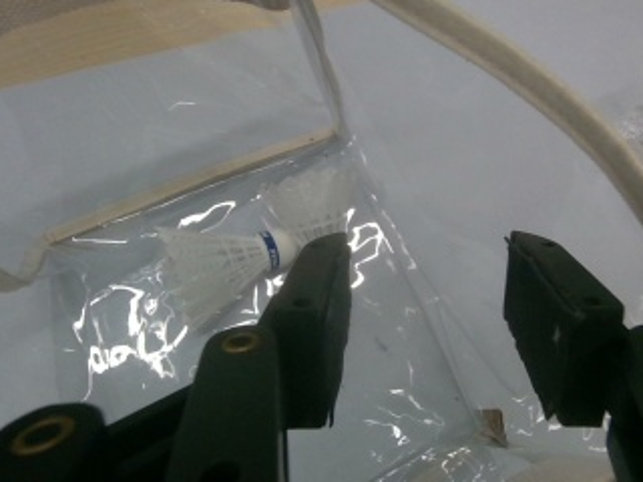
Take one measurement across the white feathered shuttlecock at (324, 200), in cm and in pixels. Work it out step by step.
Actual size ≈ 5.9 cm
Edges: (277, 219), (354, 189)
Apparent size = √((354 - 277)² + (219 - 189)²) = 83 px
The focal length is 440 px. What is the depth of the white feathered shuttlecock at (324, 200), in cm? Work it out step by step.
Depth = focal length × actual size / apparent size = 440 × 5.9 / 83 = 31.3 cm
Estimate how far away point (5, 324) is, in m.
0.259
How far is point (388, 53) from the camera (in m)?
0.356
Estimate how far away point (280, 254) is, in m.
0.274
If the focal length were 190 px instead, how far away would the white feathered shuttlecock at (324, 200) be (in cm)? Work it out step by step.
Depth = focal length × actual size / apparent size = 190 × 5.9 / 83 = 13.5 cm
